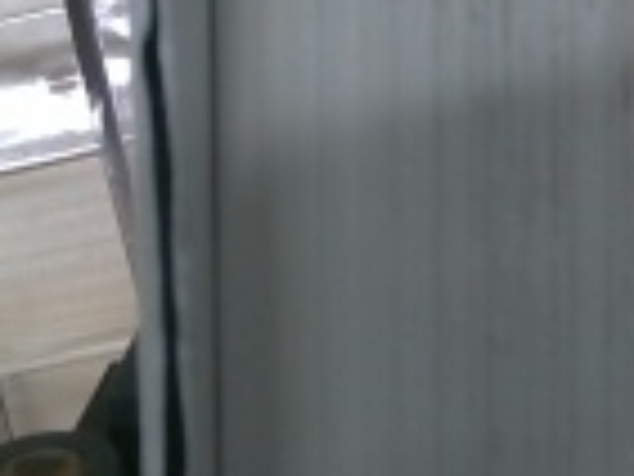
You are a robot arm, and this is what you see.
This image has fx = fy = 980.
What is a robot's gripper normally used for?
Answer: Grasping and holding objects
Need depth of the point at column 577, row 222 from the camera. [centimetres] Format: JSON
Answer: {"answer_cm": 6.0}
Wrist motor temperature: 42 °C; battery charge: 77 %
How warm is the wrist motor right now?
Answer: 42 °C
Distance of the surface at column 47, row 235 relative to the point at column 577, row 222 (centimetres)? Format: JSON
Answer: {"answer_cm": 23.4}
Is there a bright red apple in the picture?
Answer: No
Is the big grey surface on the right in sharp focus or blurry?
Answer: Blurry
From the surface at column 285, row 132, how far is the surface at column 56, row 348 (centimetres)? Format: JSON
Answer: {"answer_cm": 23.1}
